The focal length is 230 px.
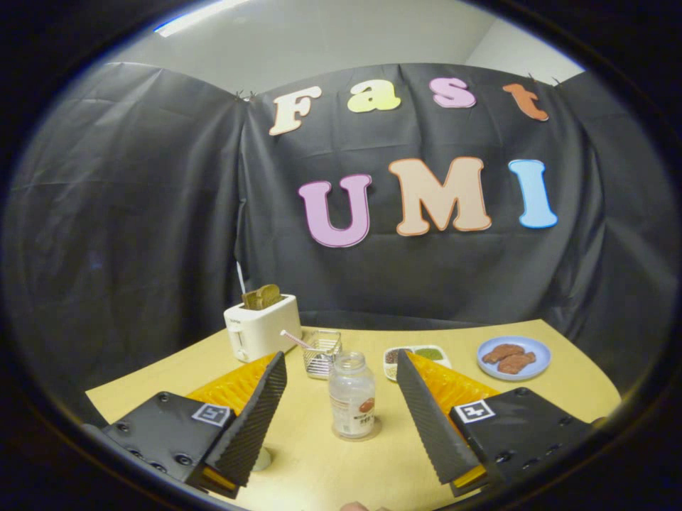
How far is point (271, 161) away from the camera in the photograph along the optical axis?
3.223 ft

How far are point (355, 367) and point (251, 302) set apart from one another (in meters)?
0.419

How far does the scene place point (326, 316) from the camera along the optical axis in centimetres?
94.3

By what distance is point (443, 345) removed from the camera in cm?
54.8

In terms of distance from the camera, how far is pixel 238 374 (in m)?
0.104

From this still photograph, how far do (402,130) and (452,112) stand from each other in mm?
246

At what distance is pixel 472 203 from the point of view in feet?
2.269

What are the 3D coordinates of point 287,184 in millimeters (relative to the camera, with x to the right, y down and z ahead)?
(-236, -361, 962)

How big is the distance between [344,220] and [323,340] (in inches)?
19.92

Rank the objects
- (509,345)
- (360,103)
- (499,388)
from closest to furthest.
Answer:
(499,388) < (509,345) < (360,103)

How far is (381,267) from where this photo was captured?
830mm

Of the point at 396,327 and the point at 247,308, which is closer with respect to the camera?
the point at 247,308

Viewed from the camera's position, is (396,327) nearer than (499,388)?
No

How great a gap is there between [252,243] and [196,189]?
0.396 m

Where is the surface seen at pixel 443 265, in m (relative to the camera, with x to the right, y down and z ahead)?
(0.352, 0.035, 0.745)

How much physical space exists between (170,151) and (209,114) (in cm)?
34.6

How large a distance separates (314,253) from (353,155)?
478mm

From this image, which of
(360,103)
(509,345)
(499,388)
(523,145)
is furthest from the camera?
(360,103)

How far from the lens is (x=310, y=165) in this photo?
91.3 centimetres

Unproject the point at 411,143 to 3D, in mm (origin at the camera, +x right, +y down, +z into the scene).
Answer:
(260, -487, 750)

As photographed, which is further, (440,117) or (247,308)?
(440,117)

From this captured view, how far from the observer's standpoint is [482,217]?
0.683 m

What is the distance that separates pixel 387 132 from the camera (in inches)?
30.93
